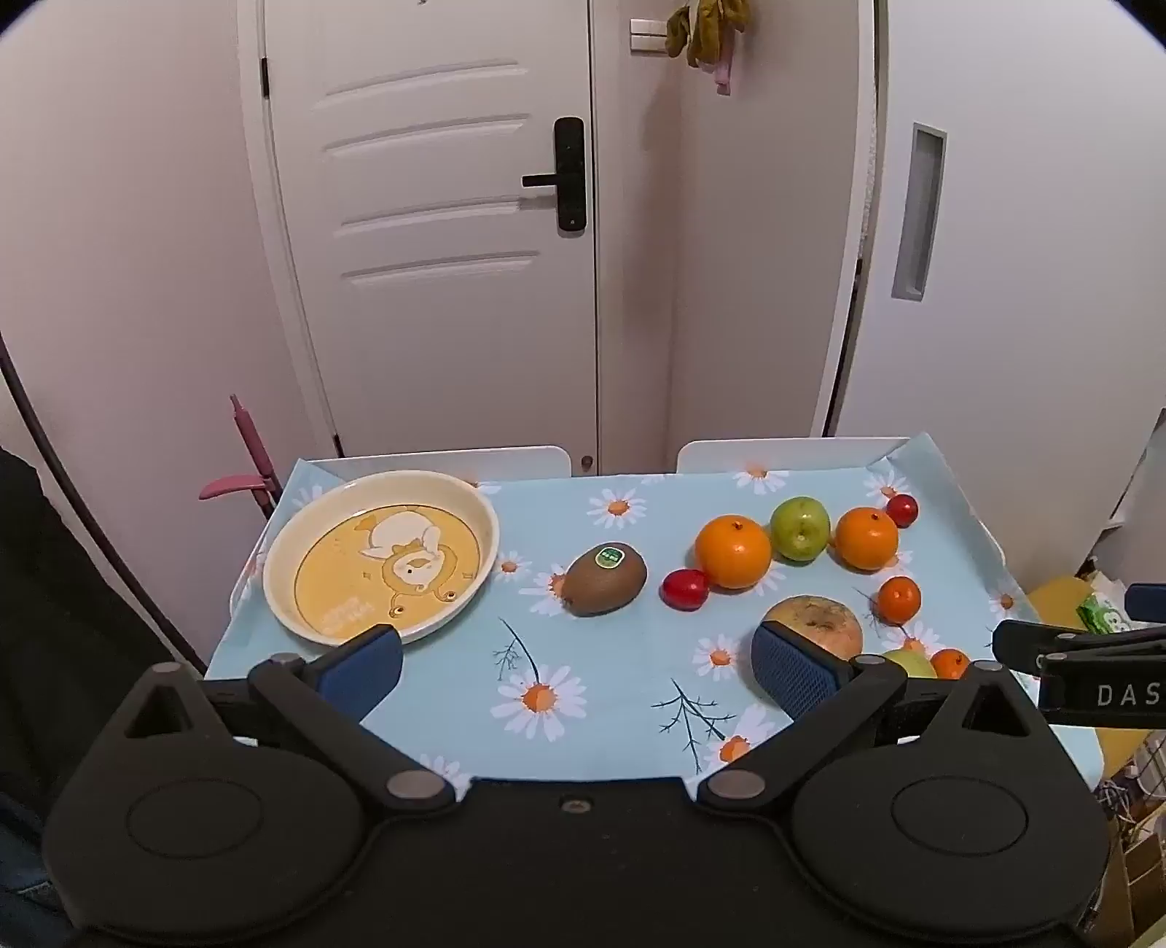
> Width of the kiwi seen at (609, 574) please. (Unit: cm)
The real width of the kiwi seen at (609, 574) is roughly 6.5 centimetres.
